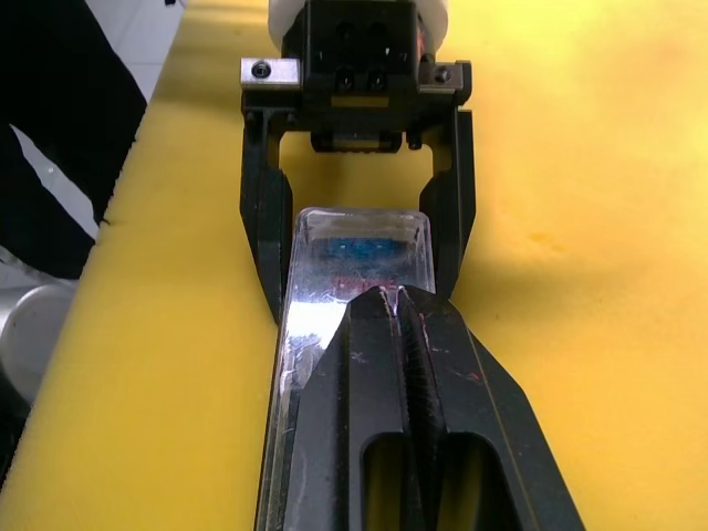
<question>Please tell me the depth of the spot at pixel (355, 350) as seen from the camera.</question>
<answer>0.07 meters.</answer>
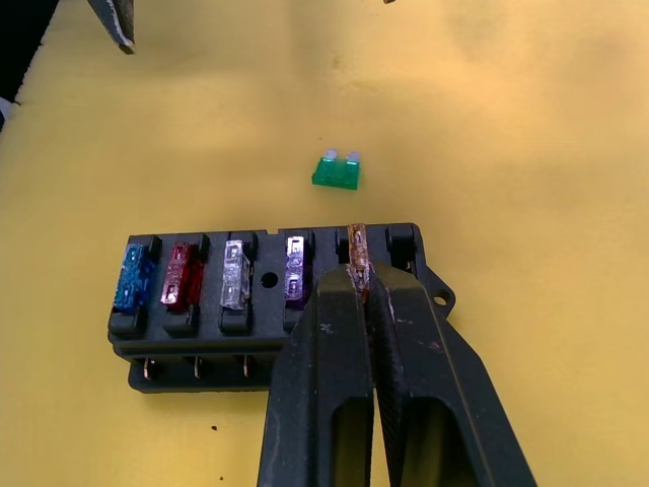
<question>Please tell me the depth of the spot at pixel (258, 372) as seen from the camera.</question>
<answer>0.12 meters.</answer>
